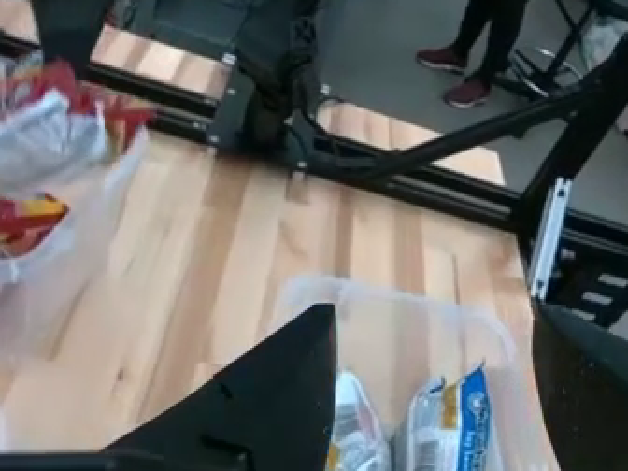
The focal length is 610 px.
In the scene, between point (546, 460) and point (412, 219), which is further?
point (412, 219)

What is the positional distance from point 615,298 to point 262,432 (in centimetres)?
94.1

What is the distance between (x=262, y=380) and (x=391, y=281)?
0.631 metres

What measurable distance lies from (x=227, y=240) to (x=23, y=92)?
314 mm

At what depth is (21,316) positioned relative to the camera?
0.477 m

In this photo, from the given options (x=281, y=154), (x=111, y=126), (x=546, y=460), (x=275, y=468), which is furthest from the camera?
(x=281, y=154)

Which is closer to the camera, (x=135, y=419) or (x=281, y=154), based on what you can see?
(x=135, y=419)

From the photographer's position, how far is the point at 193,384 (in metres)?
0.538

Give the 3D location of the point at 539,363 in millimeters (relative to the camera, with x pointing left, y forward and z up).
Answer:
(-38, 99, -22)

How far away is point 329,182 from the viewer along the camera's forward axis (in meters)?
0.790

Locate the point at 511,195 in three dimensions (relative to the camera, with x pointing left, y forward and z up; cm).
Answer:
(-28.6, 84.7, 5.8)

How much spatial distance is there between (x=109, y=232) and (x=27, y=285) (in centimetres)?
15.3

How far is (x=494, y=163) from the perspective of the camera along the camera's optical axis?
938mm

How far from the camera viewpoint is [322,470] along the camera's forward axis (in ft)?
0.303

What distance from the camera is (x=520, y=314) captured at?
0.720 m

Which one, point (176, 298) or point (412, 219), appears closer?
point (176, 298)

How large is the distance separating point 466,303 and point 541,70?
2.866 metres

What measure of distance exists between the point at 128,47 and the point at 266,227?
0.339 m

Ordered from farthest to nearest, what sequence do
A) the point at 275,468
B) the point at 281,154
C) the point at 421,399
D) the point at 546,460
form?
the point at 281,154, the point at 546,460, the point at 421,399, the point at 275,468

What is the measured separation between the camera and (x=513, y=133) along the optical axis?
0.728 metres

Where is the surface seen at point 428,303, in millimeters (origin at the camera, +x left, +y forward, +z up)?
(-93, 478, -54)

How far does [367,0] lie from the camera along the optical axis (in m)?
3.286

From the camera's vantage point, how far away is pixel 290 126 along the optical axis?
775mm
